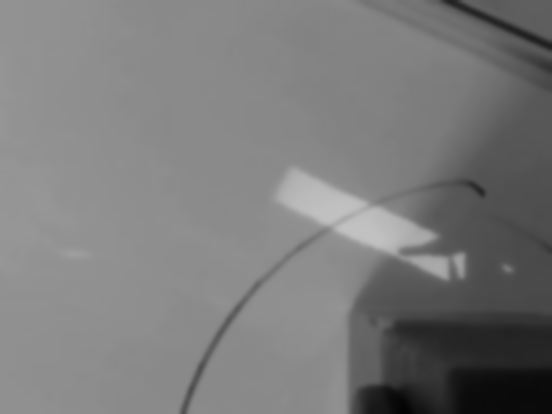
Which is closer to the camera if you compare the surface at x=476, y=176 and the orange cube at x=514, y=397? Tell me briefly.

Closer: the orange cube at x=514, y=397

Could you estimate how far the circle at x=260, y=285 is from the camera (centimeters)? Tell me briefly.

18.8cm from the camera.

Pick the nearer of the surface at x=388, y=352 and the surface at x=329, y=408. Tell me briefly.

the surface at x=388, y=352

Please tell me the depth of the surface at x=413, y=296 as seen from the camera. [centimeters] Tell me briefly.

The camera is 19.0cm from the surface at x=413, y=296.

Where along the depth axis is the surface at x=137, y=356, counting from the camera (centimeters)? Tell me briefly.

That's 18.4cm.

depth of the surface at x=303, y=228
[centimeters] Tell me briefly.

Roughly 19.0cm from the viewpoint.

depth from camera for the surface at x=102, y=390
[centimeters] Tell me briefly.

Maybe 18.3cm.

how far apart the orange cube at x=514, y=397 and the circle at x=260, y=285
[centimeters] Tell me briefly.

Close to 10.3cm.

